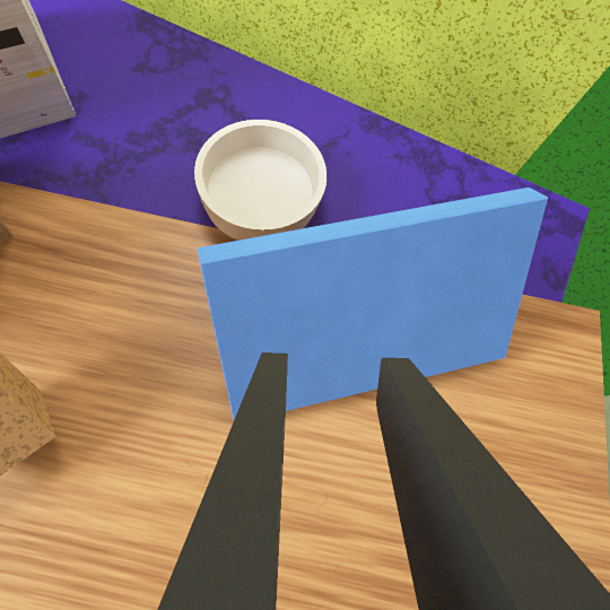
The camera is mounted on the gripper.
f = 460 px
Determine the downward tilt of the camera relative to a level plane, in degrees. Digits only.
68
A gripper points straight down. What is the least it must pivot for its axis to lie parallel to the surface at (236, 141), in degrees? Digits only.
7
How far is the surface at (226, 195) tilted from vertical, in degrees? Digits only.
90
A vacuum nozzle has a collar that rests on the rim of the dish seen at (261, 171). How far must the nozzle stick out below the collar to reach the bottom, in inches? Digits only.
0.7
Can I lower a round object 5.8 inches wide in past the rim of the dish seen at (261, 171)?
no
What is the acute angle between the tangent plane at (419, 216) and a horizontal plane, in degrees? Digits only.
33
